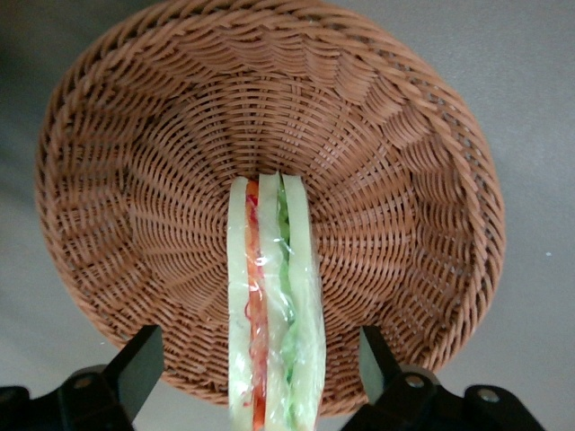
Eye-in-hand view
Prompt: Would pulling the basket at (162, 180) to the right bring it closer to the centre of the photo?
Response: yes

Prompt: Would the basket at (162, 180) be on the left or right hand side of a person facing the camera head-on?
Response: right

